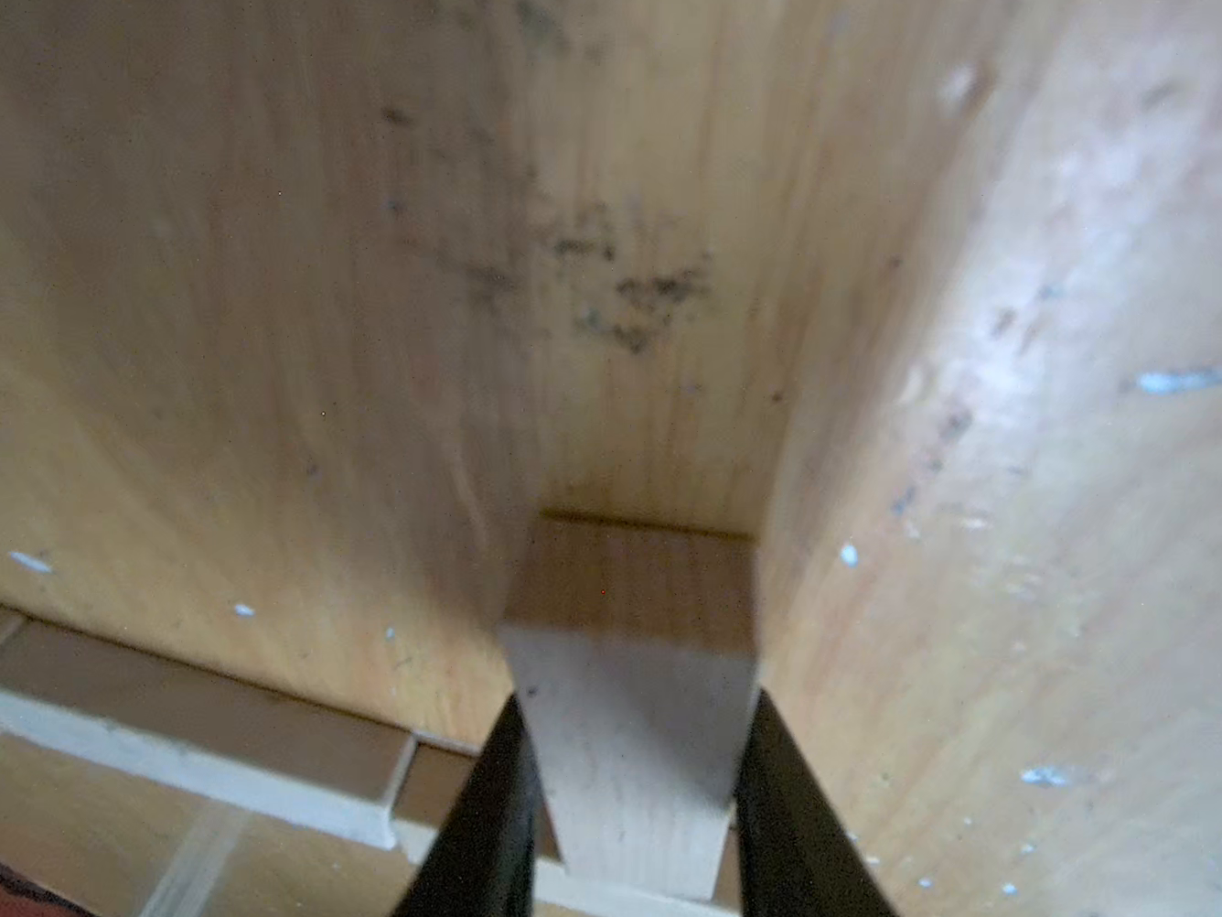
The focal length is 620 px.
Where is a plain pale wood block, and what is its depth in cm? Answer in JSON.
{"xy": [629, 615], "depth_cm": 6.6}
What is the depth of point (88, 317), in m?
0.073
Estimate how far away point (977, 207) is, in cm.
4.7
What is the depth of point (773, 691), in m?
0.093
